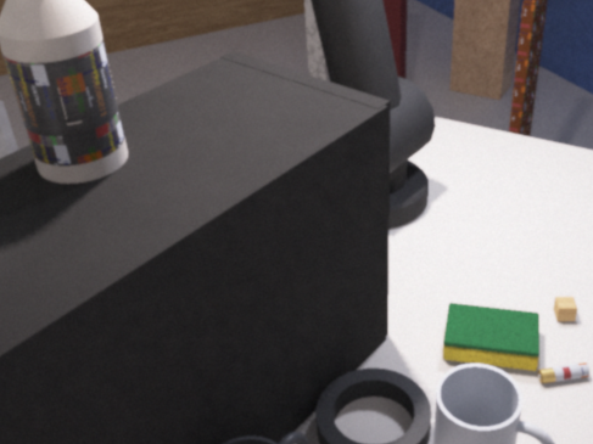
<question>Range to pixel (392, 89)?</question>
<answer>90.3 centimetres</answer>
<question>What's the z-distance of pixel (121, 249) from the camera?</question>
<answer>49.6 centimetres</answer>
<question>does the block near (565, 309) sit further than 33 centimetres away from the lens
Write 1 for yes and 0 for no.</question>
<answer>1</answer>
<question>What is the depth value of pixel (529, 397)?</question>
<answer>72.2 centimetres</answer>
